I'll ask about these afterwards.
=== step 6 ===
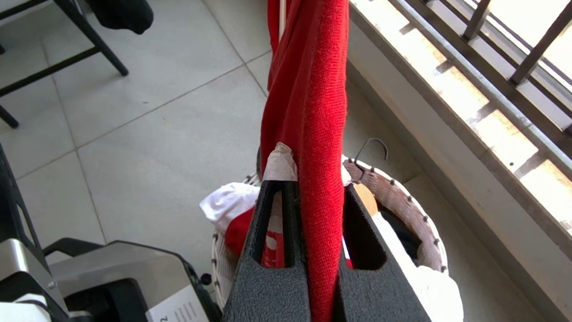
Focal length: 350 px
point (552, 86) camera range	0.636m.
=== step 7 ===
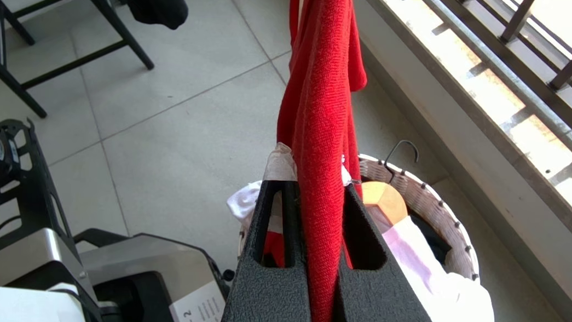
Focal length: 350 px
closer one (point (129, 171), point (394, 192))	Point (394, 192).
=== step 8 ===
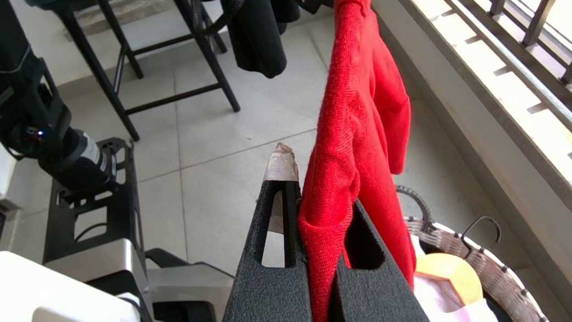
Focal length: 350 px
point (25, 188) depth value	1.317m.
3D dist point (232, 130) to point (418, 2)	0.719m.
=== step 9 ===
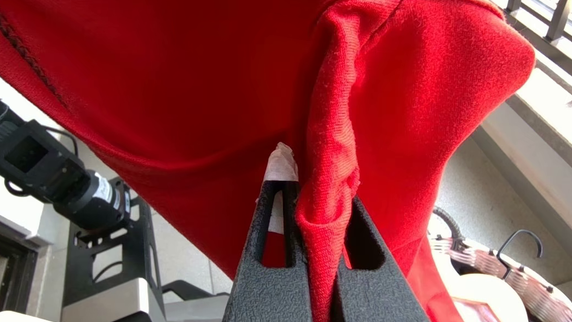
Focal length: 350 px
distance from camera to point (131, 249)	0.564m.
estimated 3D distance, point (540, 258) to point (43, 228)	1.569m.
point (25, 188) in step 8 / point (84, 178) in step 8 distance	1.003m.
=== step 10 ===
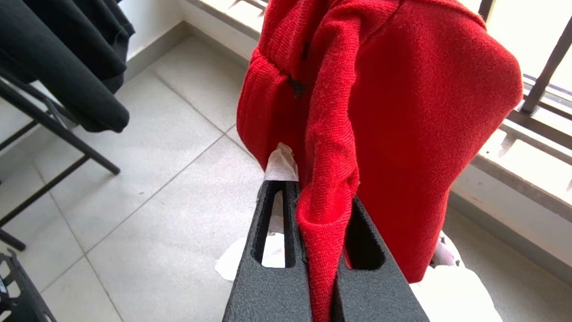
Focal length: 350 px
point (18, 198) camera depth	1.306m.
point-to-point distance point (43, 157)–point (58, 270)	0.537m.
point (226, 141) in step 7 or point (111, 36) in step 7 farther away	Point (111, 36) in step 7.
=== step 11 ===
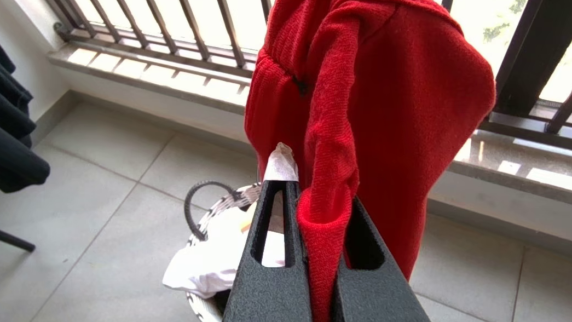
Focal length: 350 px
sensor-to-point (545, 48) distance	0.655m.
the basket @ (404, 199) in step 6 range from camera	0.576m.
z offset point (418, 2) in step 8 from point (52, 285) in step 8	0.735m.
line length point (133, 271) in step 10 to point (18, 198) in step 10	0.647m.
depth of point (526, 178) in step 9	0.841m.
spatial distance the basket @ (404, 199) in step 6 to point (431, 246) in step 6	0.081m.
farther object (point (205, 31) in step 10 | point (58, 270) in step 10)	Point (205, 31) in step 10.
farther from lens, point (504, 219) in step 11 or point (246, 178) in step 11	Point (246, 178) in step 11.
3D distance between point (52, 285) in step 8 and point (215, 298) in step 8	0.380m.
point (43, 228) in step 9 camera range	1.300m.
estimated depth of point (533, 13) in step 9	0.811m.
